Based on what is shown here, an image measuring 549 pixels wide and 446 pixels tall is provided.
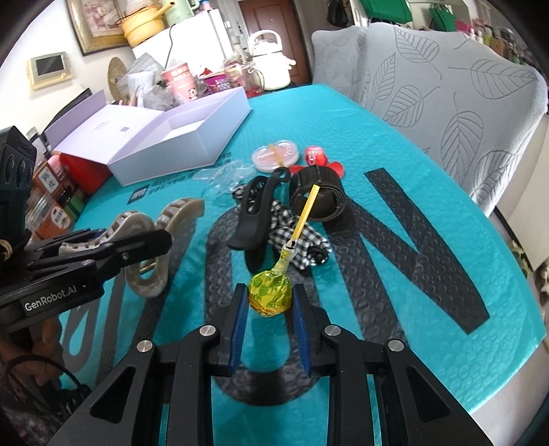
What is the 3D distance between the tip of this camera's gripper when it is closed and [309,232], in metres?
0.045

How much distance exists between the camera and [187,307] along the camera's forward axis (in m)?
0.147

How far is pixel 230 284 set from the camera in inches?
5.99

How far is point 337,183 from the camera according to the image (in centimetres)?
14.6

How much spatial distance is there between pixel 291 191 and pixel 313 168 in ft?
0.083

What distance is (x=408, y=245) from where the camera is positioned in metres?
0.131

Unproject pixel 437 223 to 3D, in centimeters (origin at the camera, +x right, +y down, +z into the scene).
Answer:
(13.4, -0.9, 13.0)

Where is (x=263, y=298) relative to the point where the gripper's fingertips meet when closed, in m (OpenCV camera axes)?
(-0.005, -0.002, -0.021)

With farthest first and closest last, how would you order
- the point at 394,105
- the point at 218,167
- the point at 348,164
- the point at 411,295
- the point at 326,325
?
the point at 394,105, the point at 218,167, the point at 348,164, the point at 411,295, the point at 326,325

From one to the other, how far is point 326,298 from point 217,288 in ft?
0.263

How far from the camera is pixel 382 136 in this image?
0.719 feet

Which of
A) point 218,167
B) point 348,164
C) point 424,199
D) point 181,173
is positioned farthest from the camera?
point 181,173

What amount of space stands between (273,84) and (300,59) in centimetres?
364.0

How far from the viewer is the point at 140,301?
161mm

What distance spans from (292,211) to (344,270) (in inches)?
2.19

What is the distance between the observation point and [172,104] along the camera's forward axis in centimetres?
45.6

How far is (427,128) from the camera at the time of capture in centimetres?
26.8

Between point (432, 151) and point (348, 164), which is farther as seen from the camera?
point (432, 151)

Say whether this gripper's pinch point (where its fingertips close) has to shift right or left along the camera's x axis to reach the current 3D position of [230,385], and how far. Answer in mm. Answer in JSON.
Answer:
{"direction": "left", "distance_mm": 26}

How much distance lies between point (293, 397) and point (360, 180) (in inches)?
7.35

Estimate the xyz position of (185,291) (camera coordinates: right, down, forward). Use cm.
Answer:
(-6.9, 4.7, 15.7)

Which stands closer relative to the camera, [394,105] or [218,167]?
[218,167]

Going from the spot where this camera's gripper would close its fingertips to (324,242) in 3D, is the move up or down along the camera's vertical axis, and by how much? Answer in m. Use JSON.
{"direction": "up", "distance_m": 0.031}

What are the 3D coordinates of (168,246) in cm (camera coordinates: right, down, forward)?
(-7.3, 0.9, 13.9)

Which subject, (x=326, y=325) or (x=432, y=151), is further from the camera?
(x=432, y=151)

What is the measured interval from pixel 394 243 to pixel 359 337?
7.4 cm

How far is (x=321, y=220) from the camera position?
0.541ft
